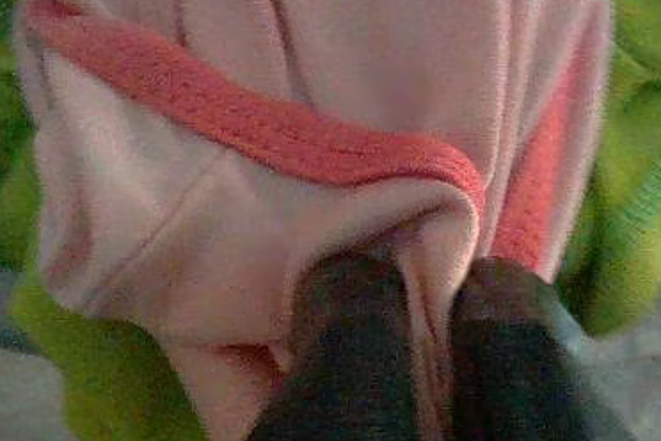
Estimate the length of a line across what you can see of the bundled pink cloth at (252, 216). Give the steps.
Physical span ≈ 8.2 cm
Opposite edges: (41, 215), (571, 220)
Span in the image = sqrt((571 - 41)^2 + (220 - 215)^2) = 530 px
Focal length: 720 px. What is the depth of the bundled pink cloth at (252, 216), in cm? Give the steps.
Distance from the camera = focal length * physical span / span in the image = 720 * 8.2 / 530 = 11.1 cm
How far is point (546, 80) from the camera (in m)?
0.111
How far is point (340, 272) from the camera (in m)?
0.087
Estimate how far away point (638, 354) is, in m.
0.698
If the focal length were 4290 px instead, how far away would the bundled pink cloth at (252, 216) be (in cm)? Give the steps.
Distance from the camera = focal length * physical span / span in the image = 4290 * 8.2 / 530 = 66.4 cm
